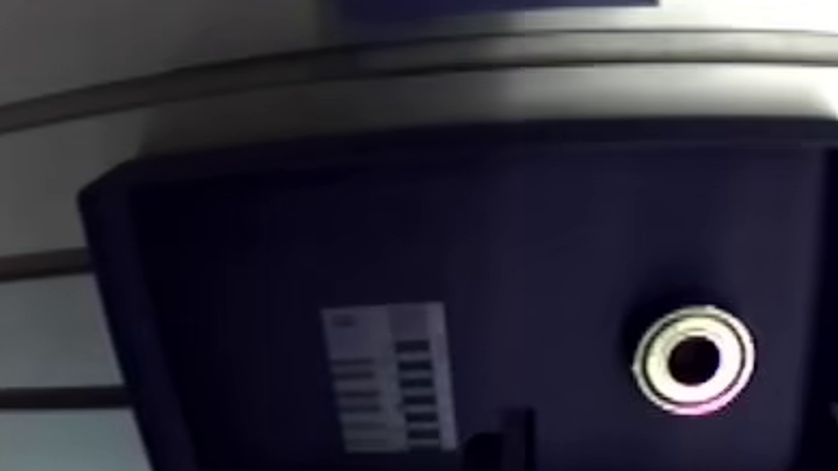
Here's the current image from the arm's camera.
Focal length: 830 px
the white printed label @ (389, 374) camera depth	10 inches.
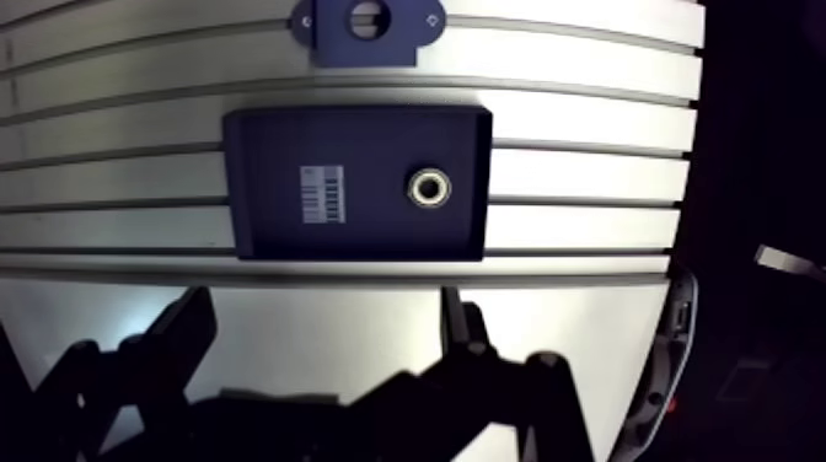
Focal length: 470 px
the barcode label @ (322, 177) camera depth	15 inches.
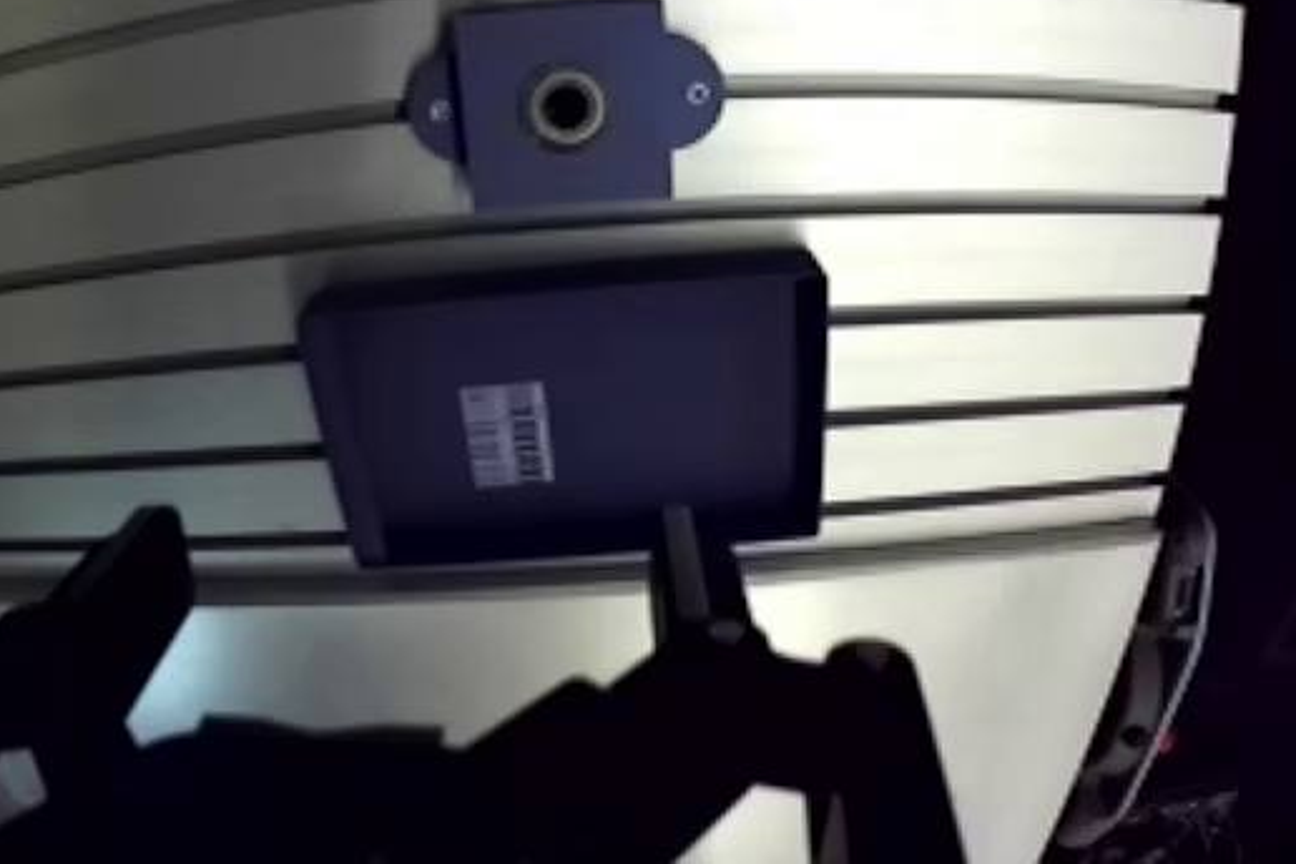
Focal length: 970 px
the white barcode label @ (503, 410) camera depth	16 inches.
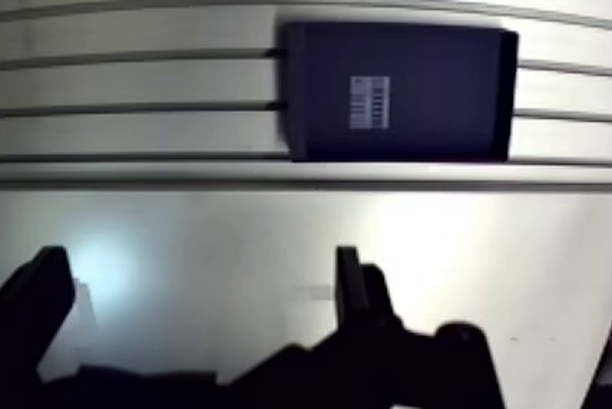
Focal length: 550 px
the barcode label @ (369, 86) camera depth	20 inches.
